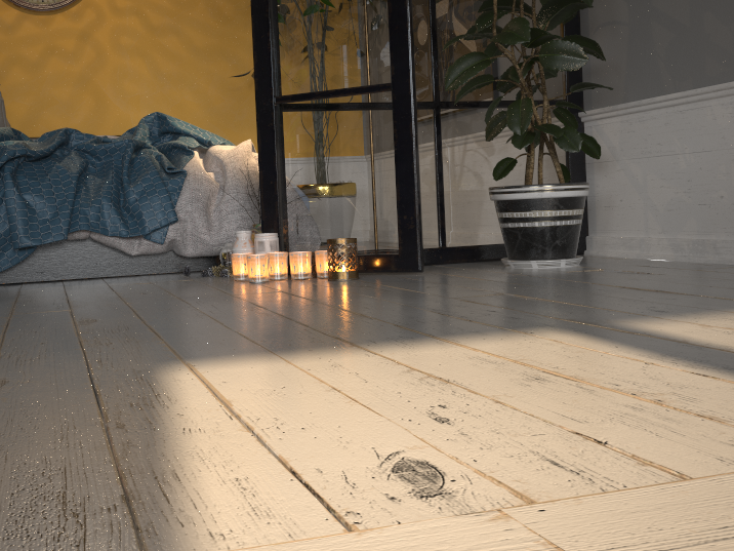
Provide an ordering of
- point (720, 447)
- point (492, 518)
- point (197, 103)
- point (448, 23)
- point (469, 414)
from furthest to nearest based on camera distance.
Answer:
point (197, 103) → point (448, 23) → point (469, 414) → point (720, 447) → point (492, 518)

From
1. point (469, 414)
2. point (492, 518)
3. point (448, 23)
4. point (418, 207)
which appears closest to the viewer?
point (492, 518)

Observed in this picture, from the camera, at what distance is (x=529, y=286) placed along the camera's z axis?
102 inches

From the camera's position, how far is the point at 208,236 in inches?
144

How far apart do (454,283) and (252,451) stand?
189 cm

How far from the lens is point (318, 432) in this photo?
3.36ft

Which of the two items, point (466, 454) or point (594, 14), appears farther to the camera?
point (594, 14)

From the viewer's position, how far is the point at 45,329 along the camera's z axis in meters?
2.06

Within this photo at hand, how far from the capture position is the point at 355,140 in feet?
10.6

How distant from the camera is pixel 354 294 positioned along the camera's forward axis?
2.57 metres

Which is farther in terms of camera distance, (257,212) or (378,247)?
(257,212)

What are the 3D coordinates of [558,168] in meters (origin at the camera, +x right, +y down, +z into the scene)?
(0.69, -0.39, 3.31)

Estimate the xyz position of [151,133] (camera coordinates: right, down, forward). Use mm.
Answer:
(-1022, -670, 4218)

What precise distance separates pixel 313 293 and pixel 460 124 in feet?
4.32

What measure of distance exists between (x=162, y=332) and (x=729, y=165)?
2.06 metres

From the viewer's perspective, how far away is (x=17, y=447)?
3.29ft

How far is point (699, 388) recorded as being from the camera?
1.19 metres

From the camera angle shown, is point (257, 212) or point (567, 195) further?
point (257, 212)

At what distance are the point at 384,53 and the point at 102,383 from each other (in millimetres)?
2057

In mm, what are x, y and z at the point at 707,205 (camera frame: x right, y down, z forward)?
(1170, -242, 3192)

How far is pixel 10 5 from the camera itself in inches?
216

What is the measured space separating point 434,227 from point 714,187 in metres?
1.04

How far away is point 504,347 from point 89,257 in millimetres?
2523
